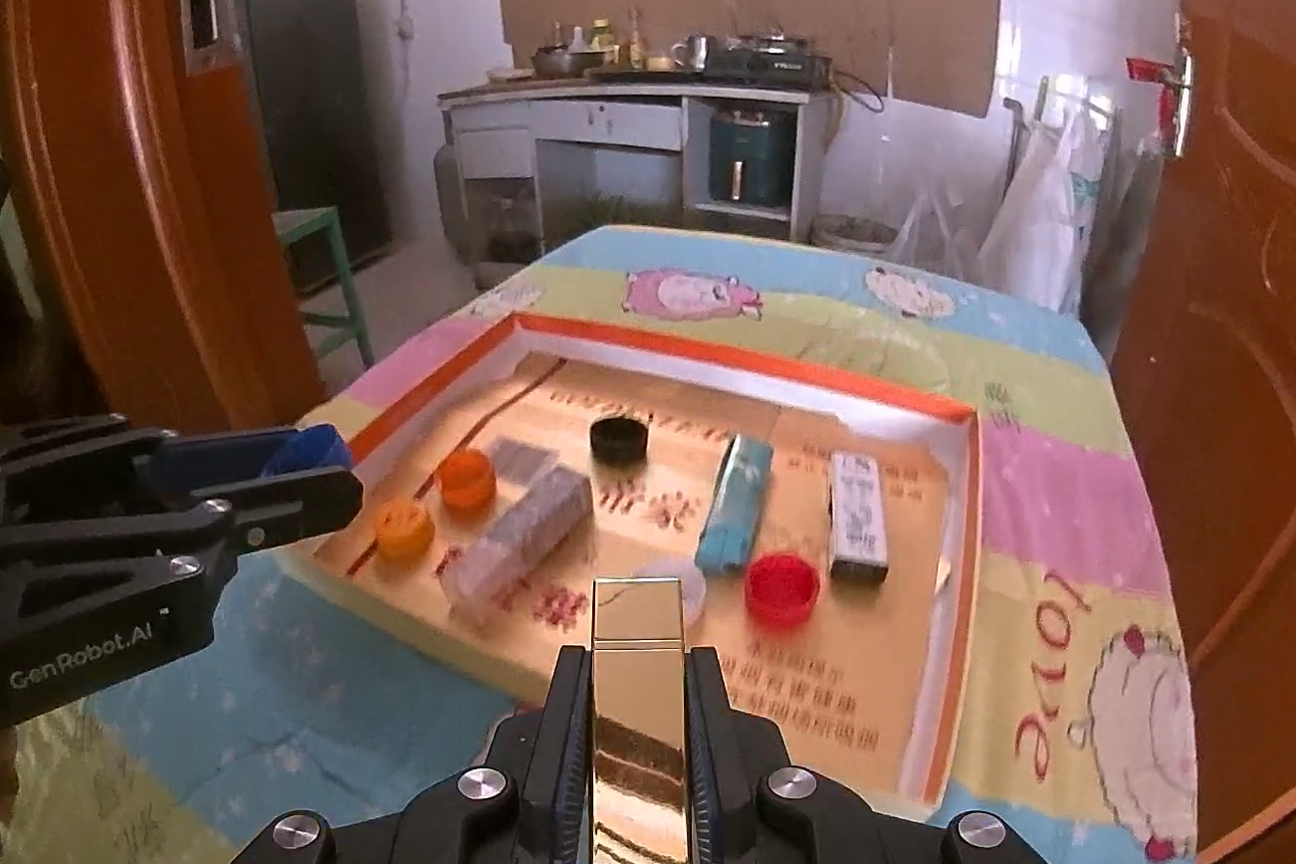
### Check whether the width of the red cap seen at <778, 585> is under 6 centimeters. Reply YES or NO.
YES

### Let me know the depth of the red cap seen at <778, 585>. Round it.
24 centimeters

